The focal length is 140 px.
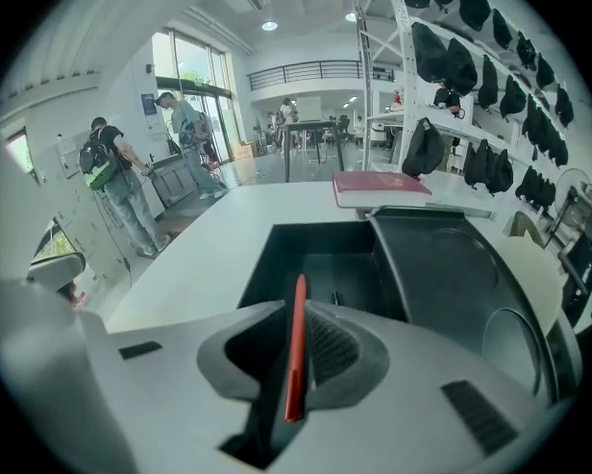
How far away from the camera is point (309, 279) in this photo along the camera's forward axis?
0.177 meters

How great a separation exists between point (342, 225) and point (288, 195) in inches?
10.21

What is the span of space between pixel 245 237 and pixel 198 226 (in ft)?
0.531

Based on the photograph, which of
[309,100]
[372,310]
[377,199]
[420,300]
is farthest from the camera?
[309,100]

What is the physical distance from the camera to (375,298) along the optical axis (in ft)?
0.465

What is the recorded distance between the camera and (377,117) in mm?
656

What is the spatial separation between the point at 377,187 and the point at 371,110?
972 millimetres

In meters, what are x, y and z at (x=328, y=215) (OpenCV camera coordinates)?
(0.066, -0.043, 0.291)

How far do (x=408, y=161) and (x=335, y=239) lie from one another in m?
0.557

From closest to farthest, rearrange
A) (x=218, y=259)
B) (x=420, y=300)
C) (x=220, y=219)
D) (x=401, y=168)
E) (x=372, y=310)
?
(x=420, y=300)
(x=372, y=310)
(x=218, y=259)
(x=220, y=219)
(x=401, y=168)

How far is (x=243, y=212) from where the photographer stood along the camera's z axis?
34.7 centimetres

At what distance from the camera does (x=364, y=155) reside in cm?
95.7

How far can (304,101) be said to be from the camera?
116.7cm

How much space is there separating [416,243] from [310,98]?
1.765 m

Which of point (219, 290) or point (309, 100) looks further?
point (309, 100)

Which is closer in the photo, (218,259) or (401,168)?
(218,259)

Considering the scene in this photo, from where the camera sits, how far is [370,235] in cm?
17.0

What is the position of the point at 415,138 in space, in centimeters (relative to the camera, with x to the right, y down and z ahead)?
(45.5, -36.7, 38.9)

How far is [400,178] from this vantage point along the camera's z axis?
31.5 centimetres

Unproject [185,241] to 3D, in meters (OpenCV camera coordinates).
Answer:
(-0.244, 0.012, 0.276)

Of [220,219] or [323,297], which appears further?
[220,219]

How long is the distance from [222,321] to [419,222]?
194 millimetres

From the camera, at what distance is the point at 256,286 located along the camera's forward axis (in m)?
0.132
